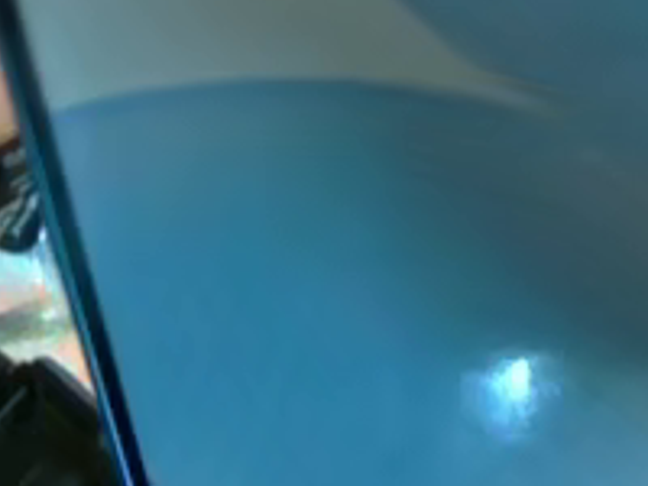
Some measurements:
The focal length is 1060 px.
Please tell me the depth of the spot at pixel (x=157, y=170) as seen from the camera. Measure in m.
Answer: 0.070 m
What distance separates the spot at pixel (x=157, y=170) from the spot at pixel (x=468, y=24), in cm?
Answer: 2.2 cm
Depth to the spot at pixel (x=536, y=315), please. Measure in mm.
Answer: 71 mm
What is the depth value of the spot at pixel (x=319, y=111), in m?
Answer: 0.066 m
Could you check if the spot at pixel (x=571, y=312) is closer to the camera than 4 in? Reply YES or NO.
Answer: YES
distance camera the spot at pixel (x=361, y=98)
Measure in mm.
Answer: 65 mm
